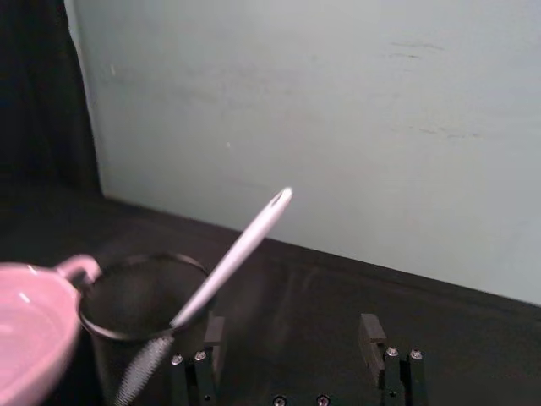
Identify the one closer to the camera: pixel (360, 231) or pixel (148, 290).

pixel (148, 290)

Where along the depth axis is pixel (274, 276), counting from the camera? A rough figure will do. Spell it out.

forty-two centimetres

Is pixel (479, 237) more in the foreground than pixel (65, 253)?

no

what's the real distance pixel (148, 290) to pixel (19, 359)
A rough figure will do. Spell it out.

twelve centimetres

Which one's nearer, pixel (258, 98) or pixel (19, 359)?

pixel (19, 359)

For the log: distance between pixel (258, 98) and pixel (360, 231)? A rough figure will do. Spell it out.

thirty-eight centimetres

